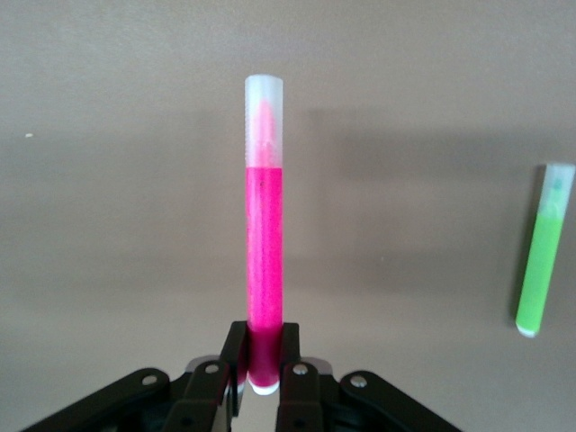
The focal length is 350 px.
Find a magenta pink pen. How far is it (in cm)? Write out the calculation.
Pixel: (263, 244)
Endpoints: (264, 75), (264, 394)
Apparent span = 394 - 75 = 319 px
Actual span ≈ 13.0 cm
Depth = focal length · actual span / apparent span = 350 · 13.0 / 319 = 14.3 cm
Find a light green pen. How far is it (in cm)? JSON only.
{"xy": [540, 255], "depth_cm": 24.6}
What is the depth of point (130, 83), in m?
0.228
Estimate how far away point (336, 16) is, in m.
0.209
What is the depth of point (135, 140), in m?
0.241
